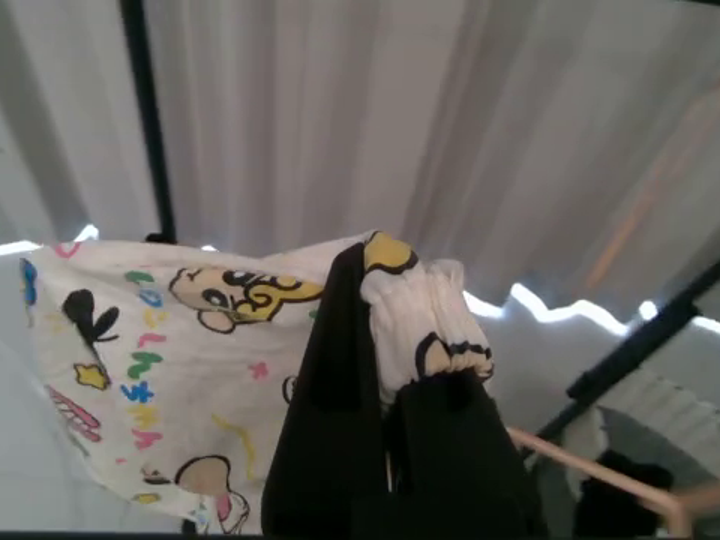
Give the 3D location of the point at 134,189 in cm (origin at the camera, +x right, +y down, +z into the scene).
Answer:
(-55.1, -19.6, 115.5)

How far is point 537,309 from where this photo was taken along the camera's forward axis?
154.9 centimetres

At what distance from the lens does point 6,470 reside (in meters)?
1.061

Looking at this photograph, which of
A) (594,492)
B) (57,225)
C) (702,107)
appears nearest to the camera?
(594,492)

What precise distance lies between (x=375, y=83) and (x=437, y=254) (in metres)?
0.520

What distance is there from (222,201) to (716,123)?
1.115m

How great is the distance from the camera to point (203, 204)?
1.286 meters

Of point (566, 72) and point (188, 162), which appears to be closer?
point (566, 72)

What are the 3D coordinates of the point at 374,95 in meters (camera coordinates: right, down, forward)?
(0.027, -0.358, 1.003)

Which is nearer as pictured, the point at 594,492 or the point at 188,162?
the point at 594,492

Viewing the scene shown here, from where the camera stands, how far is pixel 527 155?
1109mm

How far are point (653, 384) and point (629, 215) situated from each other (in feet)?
1.845

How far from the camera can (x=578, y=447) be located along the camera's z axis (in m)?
0.863

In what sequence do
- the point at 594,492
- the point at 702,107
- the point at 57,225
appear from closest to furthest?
1. the point at 594,492
2. the point at 702,107
3. the point at 57,225

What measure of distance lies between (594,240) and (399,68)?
0.726 meters

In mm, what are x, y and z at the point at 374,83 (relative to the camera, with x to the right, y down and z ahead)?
(27, -374, 981)

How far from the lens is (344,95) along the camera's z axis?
1.003 metres

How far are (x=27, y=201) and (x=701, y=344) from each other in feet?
6.537

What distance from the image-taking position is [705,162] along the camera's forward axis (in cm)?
113.2

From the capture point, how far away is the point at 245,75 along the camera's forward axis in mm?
969

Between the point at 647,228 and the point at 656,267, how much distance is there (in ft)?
0.584

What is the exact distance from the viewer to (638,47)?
36.20 inches

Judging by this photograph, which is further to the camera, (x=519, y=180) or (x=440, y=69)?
(x=519, y=180)
